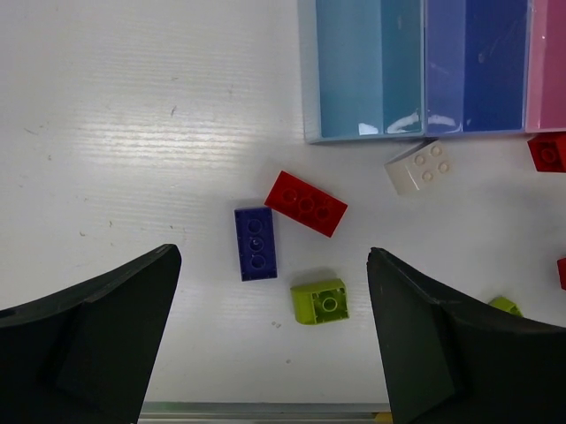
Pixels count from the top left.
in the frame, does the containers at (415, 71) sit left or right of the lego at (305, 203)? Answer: right
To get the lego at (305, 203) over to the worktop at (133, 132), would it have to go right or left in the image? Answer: left
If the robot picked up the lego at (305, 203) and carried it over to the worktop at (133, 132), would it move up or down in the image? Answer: up
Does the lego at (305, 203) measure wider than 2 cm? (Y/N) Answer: Y
